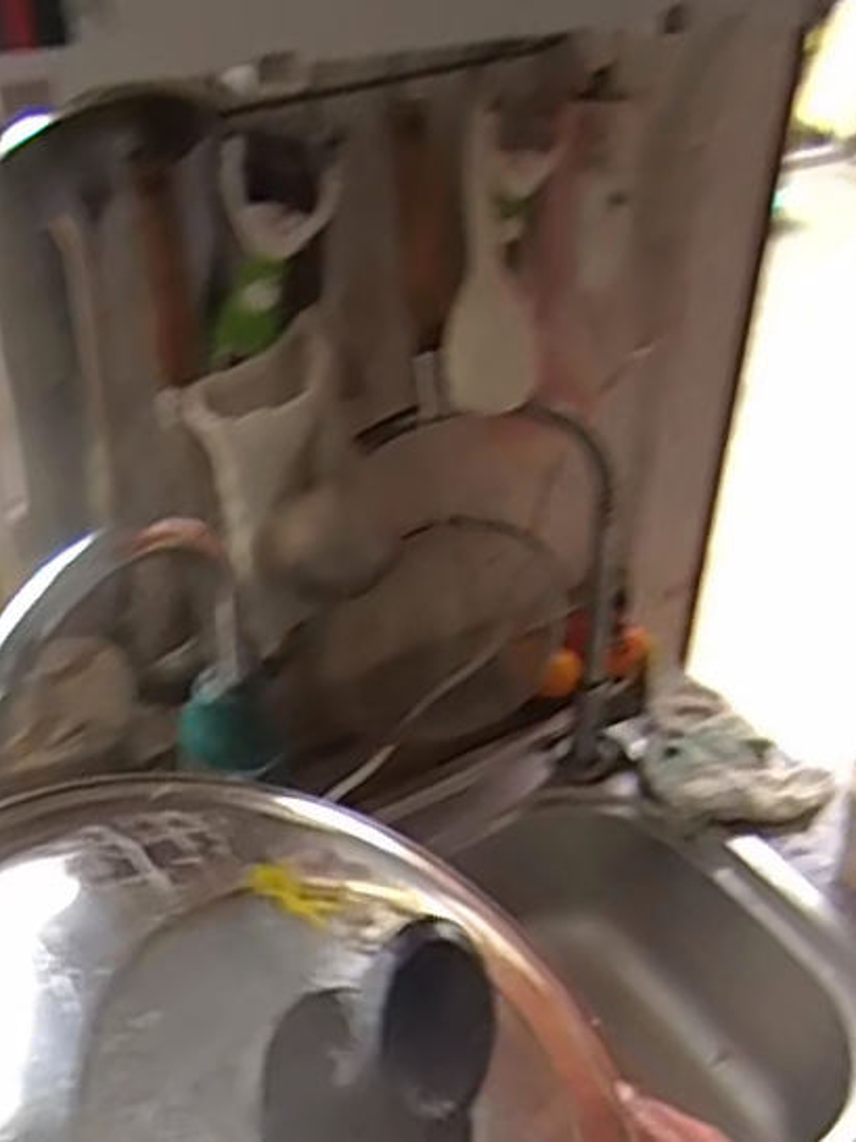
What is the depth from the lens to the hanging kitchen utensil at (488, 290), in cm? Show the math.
Edge pixels: (489, 110), (489, 415)
Real size across the line of sight ≈ 19.8 cm
Apparent size = 415 - 110 = 305 px
Focal length ≈ 1210 px
Depth = focal length · real size / apparent size = 1210 · 19.8 / 305 = 78.6 cm
